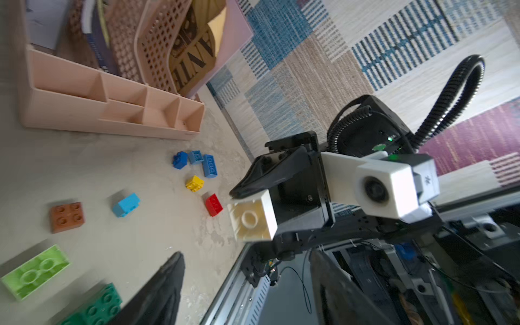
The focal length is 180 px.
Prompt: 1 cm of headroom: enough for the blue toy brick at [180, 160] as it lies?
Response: no

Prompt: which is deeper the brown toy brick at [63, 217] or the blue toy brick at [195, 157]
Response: the blue toy brick

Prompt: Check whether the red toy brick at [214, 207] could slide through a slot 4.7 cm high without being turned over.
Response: yes

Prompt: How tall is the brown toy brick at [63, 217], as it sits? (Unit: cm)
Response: about 2.1 cm

